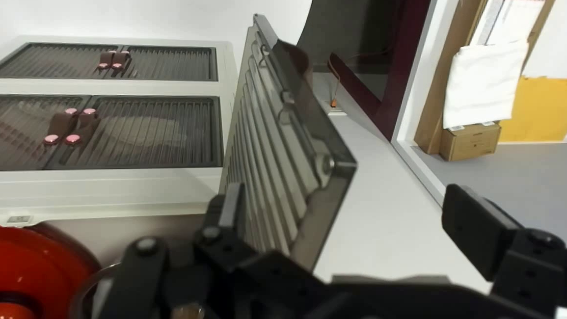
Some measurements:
> How far from the camera would you say point (535,288) is? Answer in a sentence.
Point (535,288) has a depth from the camera of 0.087 m.
> Estimate the distance from the camera to point (515,64). Answer in a sentence.
Relative to the camera, point (515,64) sits at a depth of 0.845 m.
> Under 0.4 m from the camera, point (116,42)? Yes or no?
No.
> is point (433,43) behind point (159,252) depth-wise
Yes or no?
Yes.
> For point (67,28) and point (33,316), which is farther from the camera? Answer in a sentence.
Depth comparison of point (67,28) and point (33,316): the farther is point (67,28).
> Point (116,42) is how far from point (33,316)? Answer in a sentence.
The direct distance between point (33,316) and point (116,42) works out to 0.575 m.
> How far apart, point to point, are point (67,28) and point (535,288)? Answer in a sentence.
A straight line from point (67,28) to point (535,288) would be 0.919 m long.
